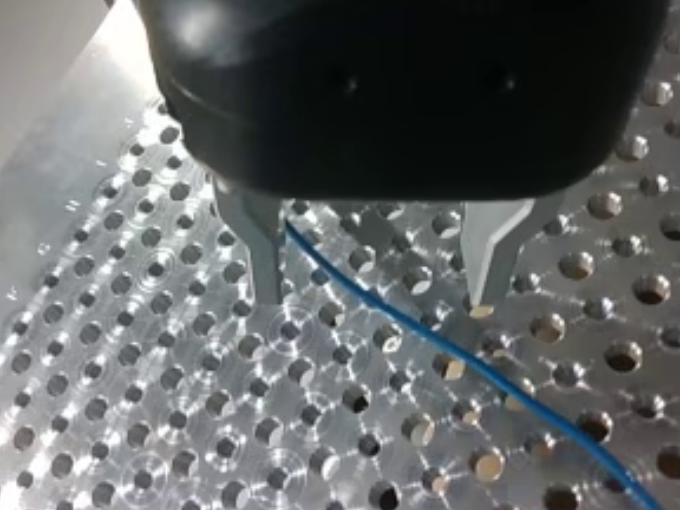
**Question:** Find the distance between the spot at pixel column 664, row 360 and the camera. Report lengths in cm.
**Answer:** 18.5 centimetres.

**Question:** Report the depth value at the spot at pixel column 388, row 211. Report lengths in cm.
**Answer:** 23.2 centimetres.

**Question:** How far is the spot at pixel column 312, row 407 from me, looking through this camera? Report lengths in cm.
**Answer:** 21.2 centimetres.

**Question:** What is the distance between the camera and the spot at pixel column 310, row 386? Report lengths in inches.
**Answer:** 8.5 inches.

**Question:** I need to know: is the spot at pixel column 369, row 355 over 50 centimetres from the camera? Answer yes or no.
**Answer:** No.

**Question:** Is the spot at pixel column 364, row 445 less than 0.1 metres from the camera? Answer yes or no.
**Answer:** No.

